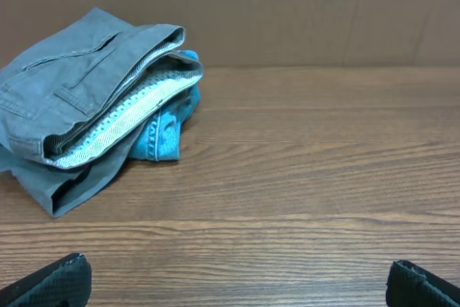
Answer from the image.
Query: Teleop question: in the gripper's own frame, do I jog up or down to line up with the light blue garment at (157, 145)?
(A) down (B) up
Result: A
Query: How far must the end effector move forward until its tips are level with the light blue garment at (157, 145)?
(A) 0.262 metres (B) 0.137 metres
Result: A
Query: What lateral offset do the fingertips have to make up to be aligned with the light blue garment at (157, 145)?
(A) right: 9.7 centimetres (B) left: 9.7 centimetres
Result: B
